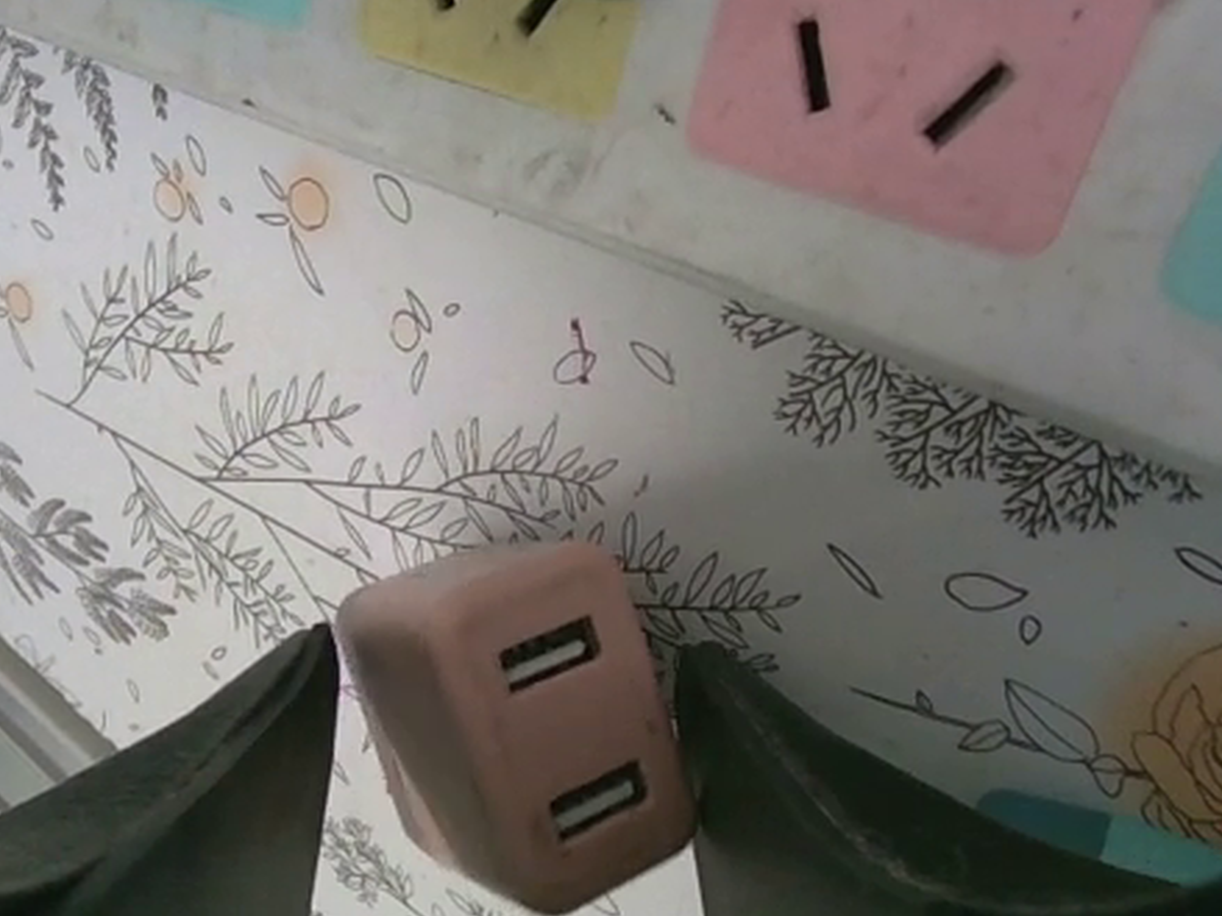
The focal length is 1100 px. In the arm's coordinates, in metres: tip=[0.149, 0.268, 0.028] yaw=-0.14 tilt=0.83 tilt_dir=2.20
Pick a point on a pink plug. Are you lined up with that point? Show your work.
Pink plug: pixel (513, 708)
Where the gripper would land if lowered straight down: (504, 662)
Error right in the image ≈ 0.017 m
Error up in the image ≈ 0.006 m, after correcting for the viewing angle (in raw pixels, the point is below the landing spot)
Image right, in the arm's axes = (cos(yaw), sin(yaw)) = (cos(-0.14), sin(-0.14)) = (0.990, -0.140)
Image up, in the arm's axes = (-sin(yaw), cos(yaw)) = (0.140, 0.990)
Move = error right × image right + error up × image up = 0.017 × (0.990, -0.140) + 0.006 × (0.140, 0.990) = (0.018, 0.004) m
New position = tip + move = (0.149, 0.268) + (0.018, 0.004) = (0.167, 0.272) m
Length of the move = √(0.018² + 0.004²) = 0.018 m
Lined up (within 0.02 m)? 0.018 < 0.02, so yes
